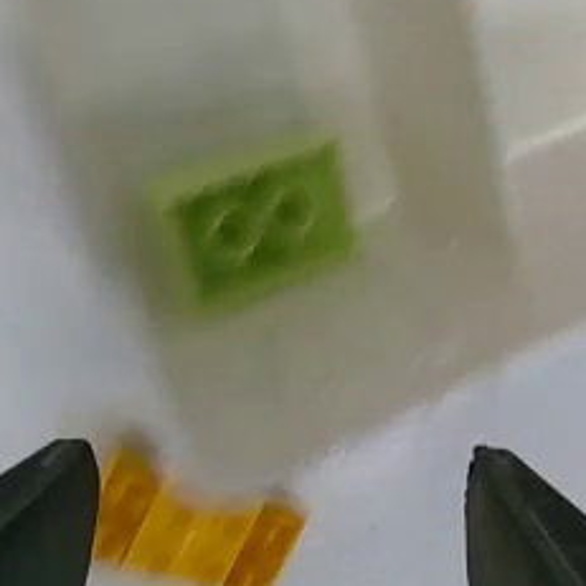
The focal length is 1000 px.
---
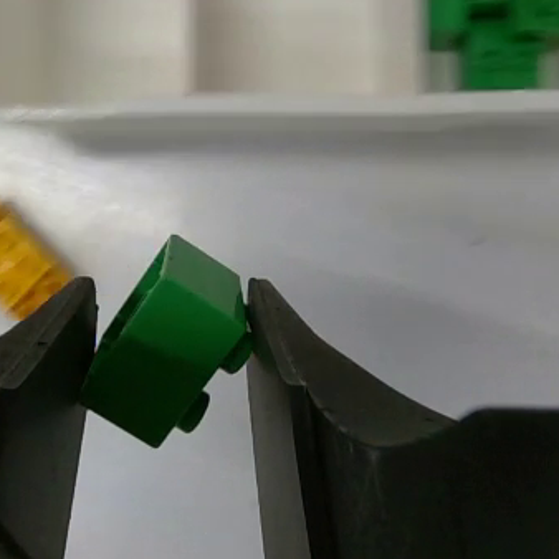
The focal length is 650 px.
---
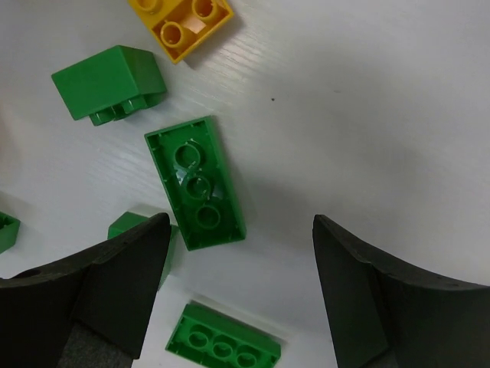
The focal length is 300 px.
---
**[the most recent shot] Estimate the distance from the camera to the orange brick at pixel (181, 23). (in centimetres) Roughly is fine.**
12 cm

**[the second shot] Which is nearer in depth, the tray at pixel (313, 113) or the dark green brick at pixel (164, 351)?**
the dark green brick

